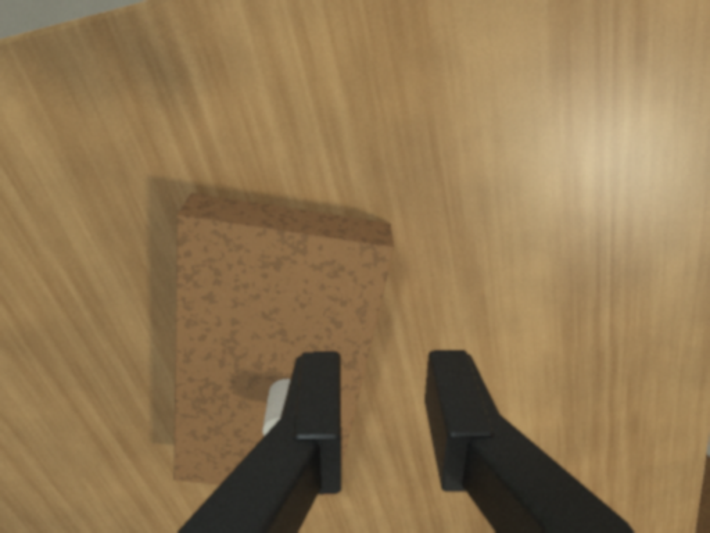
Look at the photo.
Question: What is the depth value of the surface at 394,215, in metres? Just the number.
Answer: 0.245

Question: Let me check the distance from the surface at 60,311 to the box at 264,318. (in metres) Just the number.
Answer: 0.107

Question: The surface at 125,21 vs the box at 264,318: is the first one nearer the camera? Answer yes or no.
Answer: Yes.

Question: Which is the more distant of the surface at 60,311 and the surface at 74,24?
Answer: surface at 60,311

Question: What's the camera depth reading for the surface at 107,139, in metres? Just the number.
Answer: 0.225

